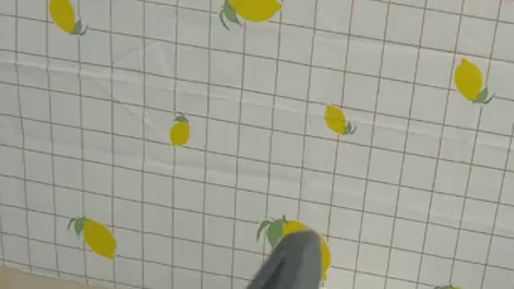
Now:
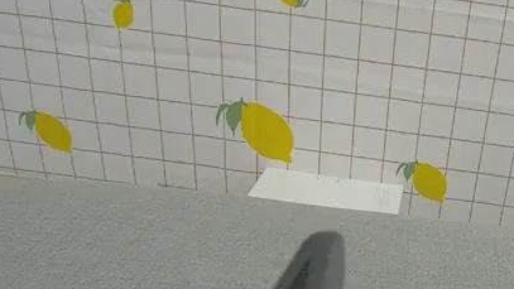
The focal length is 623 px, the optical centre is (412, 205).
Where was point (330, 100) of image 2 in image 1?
[369, 222]
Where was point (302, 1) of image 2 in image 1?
[350, 129]
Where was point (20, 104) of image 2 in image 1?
[72, 210]
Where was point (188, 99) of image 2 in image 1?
[233, 214]
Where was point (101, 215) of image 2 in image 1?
out of view
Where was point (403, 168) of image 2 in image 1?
out of view
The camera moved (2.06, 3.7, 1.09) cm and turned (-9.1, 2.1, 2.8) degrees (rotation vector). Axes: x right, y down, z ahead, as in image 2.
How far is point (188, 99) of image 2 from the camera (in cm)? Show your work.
In image 1: (233, 214)
Lens distortion: small
With the camera's turn undone = (233, 214) rotated by (9.1, -2.1, -2.8) degrees = (204, 124)
Parallax in y = 124 - 99 = 25 px
Pixels from centre = 124 - 205 = -81 px
Depth = (focal length · move down - pixels from centre · move ahead) / parallax = (623 · 3.7 - (-81) · 1.09) / 25 = (2305.1 - (-88.29)) / 25 = 2393.39 / 25 = 95.7 cm
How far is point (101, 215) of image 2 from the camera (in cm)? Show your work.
In image 1: out of view, so can't triangulate
Estimated depth ≈ 40.1 cm
